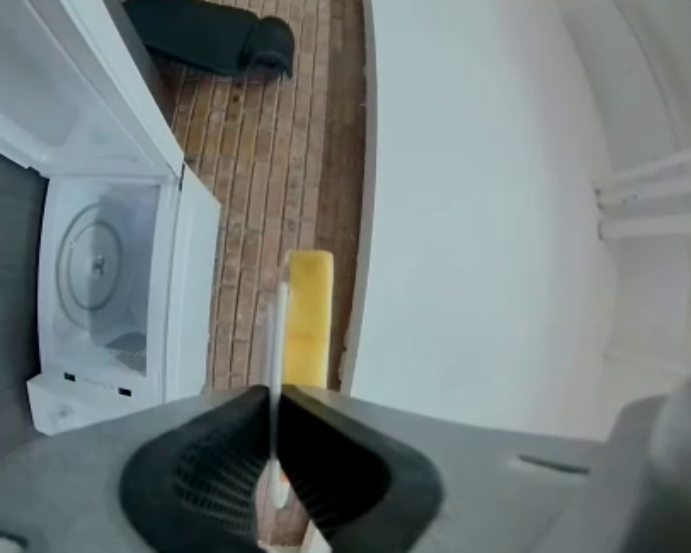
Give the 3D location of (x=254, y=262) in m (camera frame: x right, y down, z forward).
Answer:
(-0.288, -0.043, 0.780)

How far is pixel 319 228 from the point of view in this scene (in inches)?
33.05

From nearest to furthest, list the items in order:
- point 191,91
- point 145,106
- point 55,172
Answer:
point 145,106 < point 55,172 < point 191,91

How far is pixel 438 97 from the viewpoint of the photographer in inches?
31.90

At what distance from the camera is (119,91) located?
11.5 cm

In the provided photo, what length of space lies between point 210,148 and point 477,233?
3.101 feet

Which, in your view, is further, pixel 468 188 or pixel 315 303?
pixel 468 188

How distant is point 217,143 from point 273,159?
0.659 feet

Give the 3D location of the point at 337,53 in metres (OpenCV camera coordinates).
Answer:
(0.022, -0.882, 0.832)

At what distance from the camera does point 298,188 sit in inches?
31.98

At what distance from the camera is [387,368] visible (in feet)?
2.59

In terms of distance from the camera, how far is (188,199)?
0.31m

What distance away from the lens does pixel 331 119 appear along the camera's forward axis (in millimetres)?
835

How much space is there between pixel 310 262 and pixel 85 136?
0.934 ft

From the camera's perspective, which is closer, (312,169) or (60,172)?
(60,172)

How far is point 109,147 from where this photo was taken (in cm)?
18.1

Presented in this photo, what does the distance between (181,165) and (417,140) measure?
2.455 ft

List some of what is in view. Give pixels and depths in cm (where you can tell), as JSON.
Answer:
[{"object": "plate", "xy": [276, 329]}, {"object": "bread", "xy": [310, 319], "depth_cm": 11.7}]
